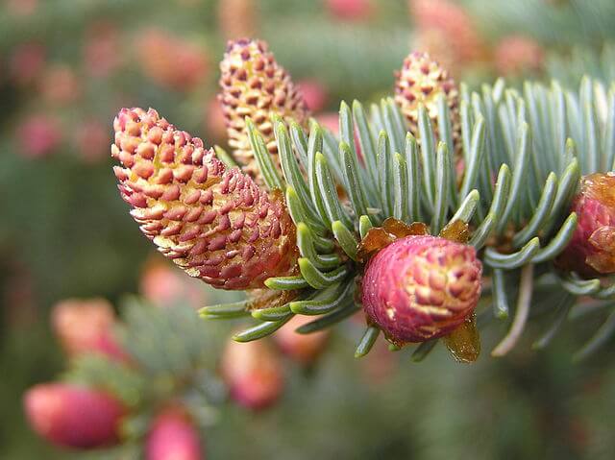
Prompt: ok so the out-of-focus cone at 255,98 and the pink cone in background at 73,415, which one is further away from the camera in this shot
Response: pink cone in background

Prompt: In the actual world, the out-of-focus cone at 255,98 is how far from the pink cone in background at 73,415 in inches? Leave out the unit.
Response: 2.8

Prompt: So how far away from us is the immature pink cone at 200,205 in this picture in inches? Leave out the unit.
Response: 4.3

